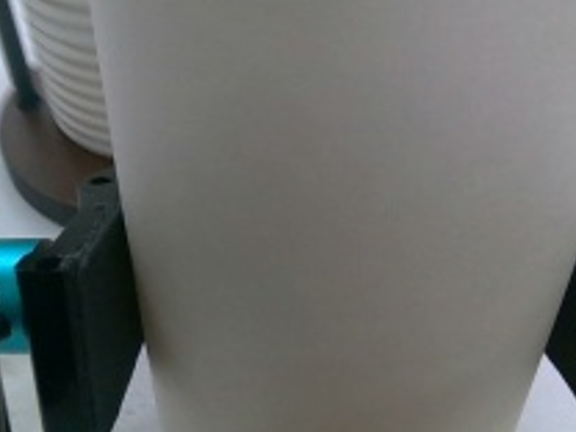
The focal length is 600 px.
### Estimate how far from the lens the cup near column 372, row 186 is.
approx. 0.054 metres

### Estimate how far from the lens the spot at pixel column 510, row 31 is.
approx. 0.048 metres

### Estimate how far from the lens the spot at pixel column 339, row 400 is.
approx. 0.072 metres

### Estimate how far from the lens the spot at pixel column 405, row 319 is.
approx. 0.064 metres

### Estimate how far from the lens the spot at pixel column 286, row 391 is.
approx. 0.072 metres

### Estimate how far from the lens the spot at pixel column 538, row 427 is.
approx. 0.131 metres

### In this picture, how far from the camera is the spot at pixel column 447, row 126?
approx. 0.051 metres

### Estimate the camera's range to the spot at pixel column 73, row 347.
approx. 0.074 metres

